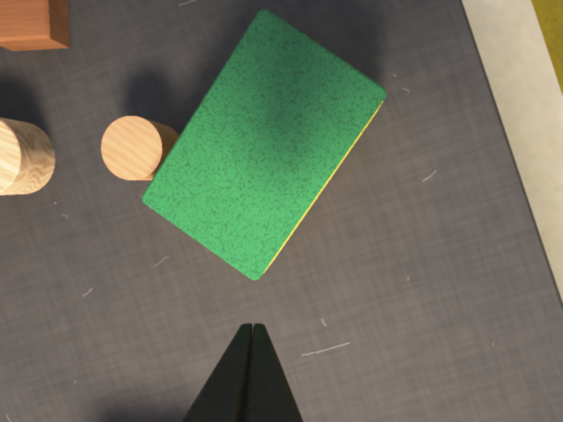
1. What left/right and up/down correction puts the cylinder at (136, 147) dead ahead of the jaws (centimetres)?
left 5.5 centimetres / up 3.1 centimetres
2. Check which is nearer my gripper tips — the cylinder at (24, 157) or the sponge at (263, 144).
the sponge
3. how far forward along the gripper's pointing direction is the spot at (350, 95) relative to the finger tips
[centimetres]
~7.1 centimetres
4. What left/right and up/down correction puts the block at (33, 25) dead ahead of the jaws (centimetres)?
left 10.6 centimetres / up 7.9 centimetres
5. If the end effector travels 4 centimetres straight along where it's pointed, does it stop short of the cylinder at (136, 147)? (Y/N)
Y
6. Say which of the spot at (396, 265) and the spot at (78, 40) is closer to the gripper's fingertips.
the spot at (396, 265)
